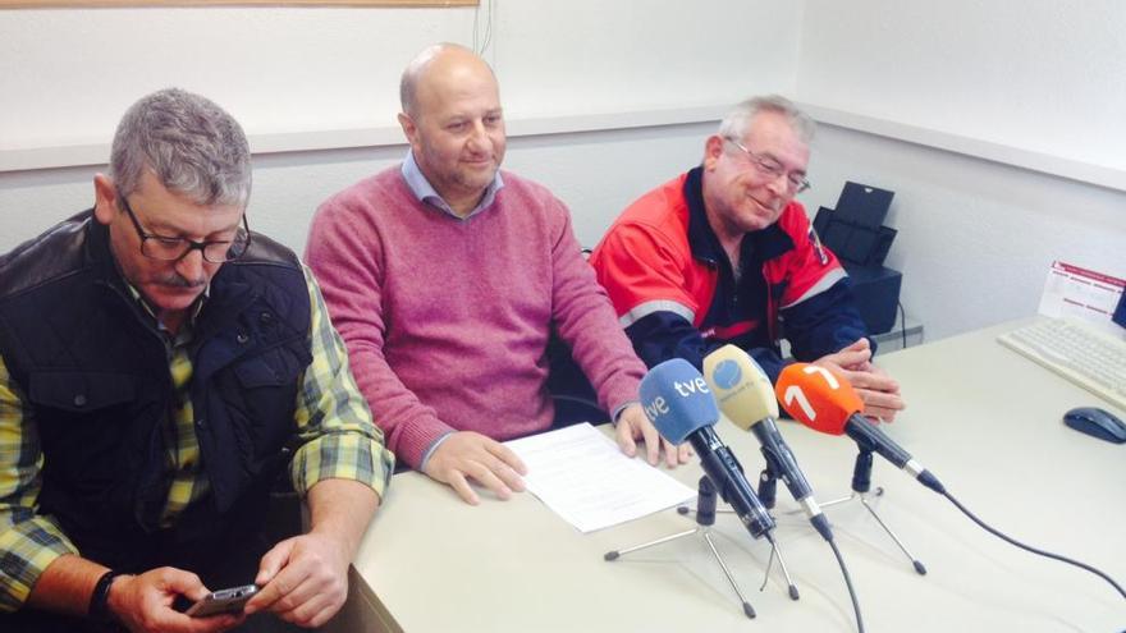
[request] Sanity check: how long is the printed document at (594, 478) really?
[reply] 0.25 metres
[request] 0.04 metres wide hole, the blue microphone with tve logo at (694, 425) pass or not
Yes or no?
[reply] No
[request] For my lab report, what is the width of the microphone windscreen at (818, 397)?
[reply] 0.07 metres
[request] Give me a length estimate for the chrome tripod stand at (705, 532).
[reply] 0.22 metres
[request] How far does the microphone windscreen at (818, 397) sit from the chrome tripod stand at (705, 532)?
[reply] 0.21 metres
